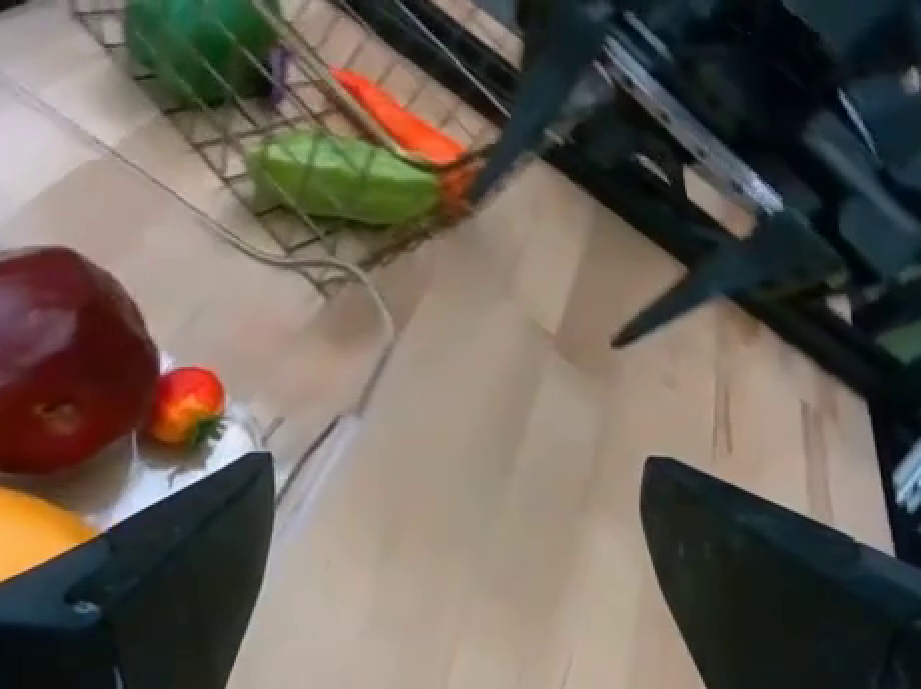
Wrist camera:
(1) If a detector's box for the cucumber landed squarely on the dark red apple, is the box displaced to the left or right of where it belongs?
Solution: Left
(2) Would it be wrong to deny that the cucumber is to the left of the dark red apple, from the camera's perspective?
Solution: No
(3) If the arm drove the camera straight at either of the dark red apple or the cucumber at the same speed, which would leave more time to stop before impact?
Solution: The cucumber
